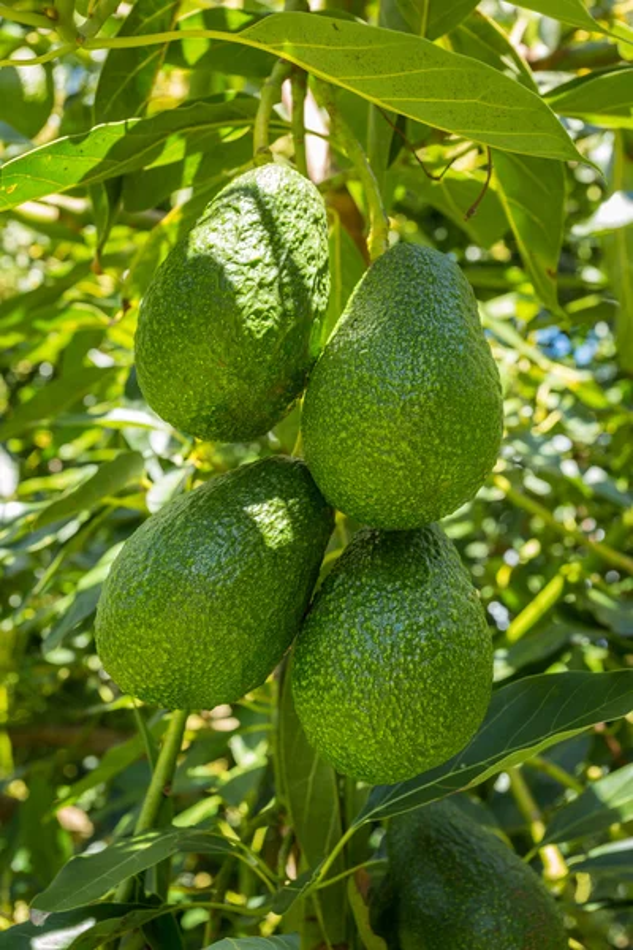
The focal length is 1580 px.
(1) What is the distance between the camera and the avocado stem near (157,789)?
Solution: 66.3 centimetres
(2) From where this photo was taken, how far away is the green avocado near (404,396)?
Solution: 54.5 centimetres
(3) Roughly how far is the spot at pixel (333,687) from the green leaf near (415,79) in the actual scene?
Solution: 21.5 centimetres
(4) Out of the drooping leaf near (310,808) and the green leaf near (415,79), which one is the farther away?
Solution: the drooping leaf
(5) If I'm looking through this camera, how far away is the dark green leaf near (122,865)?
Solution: 59.2 centimetres
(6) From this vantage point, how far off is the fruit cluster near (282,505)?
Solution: 59.1 centimetres
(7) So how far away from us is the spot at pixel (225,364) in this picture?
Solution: 56.0 centimetres
